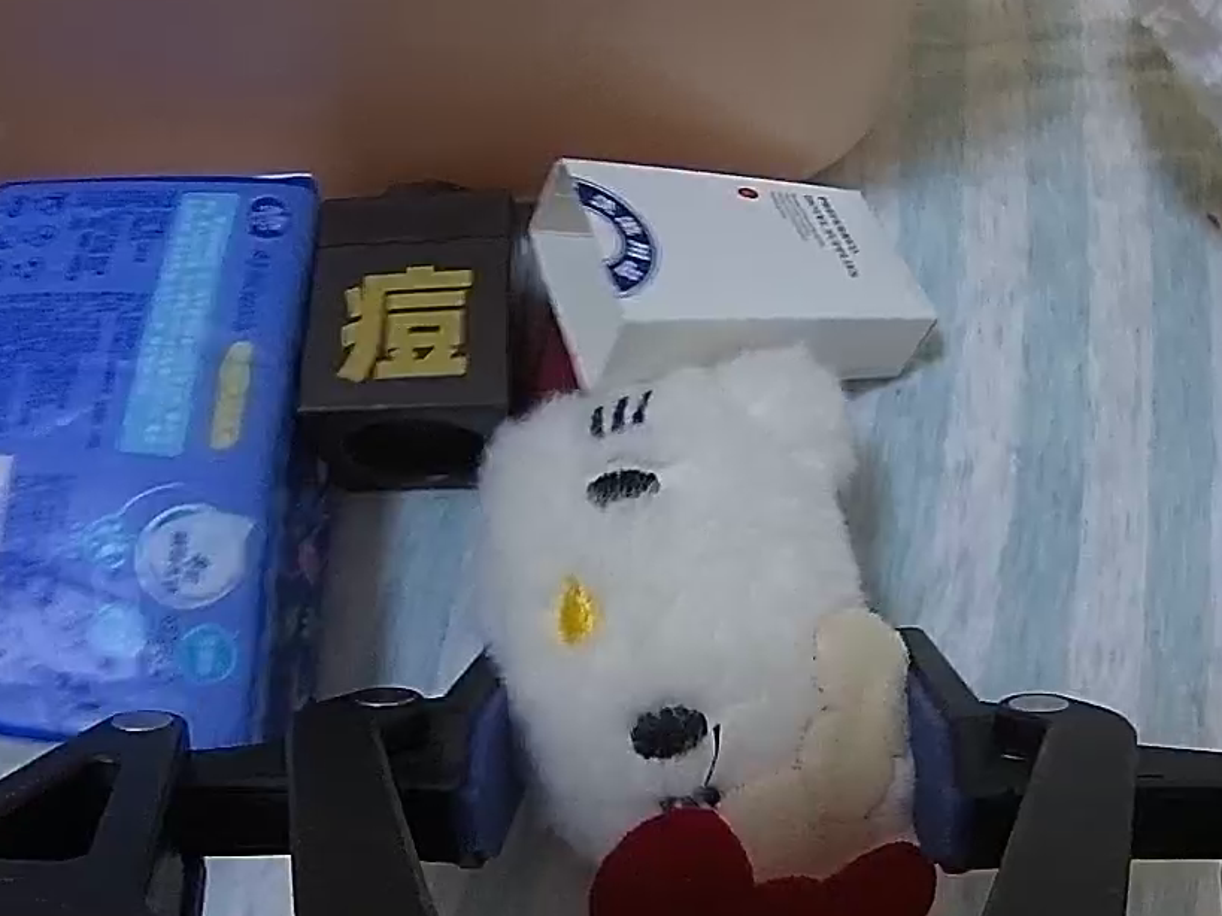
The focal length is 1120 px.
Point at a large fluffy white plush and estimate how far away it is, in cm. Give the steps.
Position in the image: (685, 640)
Endpoints: (504, 681), (863, 597)
Apparent span = √((863 − 504)² + (681 − 597)²) = 369 px
Physical span ≈ 4.4 cm
Depth = focal length × physical span ÷ apparent span = 1120 × 4.4 ÷ 369 = 13.4 cm
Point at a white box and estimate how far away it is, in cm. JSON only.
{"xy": [667, 270], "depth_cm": 15.9}
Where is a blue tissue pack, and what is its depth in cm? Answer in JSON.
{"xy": [105, 533], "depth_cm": 13.7}
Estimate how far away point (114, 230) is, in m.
0.16
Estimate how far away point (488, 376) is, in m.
0.16
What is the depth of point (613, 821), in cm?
12.0
